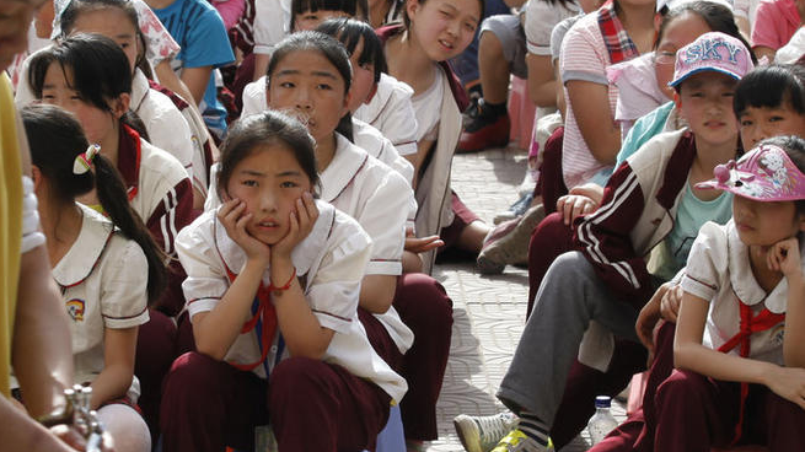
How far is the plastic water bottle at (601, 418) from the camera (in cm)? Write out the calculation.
Edges: (607, 396), (590, 446)
Physical size ~ 16.2 cm
Size in pixels = sqrt((607 - 590)**2 + (446 - 396)**2) = 53 px
Focal length ~ 3060 px
Distance from the camera = focal length * physical size / size in pixels = 3060 * 16.2 / 53 = 935.3 cm
